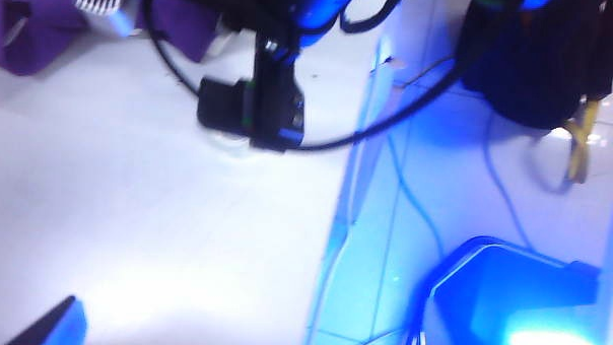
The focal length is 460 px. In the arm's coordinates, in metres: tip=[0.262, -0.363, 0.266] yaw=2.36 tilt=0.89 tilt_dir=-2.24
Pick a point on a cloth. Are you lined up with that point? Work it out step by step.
Cloth: pixel (14, 26)
Spot straight below the gripper: (349, 303)
Gap right in the picture: about -0.235 m
Gap up in the picture: about 0.191 m
Picture right, in the arm's axes = (cos(yaw), sin(yaw)) = (cos(2.36), sin(2.36)) = (-0.710, 0.704)
Picture up, in the arm's axes = (-sin(yaw), cos(yaw)) = (-0.704, -0.710)
Move = gap right * picture right + gap up * picture up = -0.235 * (-0.710, 0.704) + 0.191 * (-0.704, -0.710) = (0.032, -0.301) m
Goal = tip + move = (0.262, -0.363) + (0.032, -0.301) = (0.294, -0.664) m
Length of the move = sqrt(0.032^2 + (-0.301)^2) = 0.303 m
Lined up (within 0.02 m)? 0.303 >= 0.02, so no
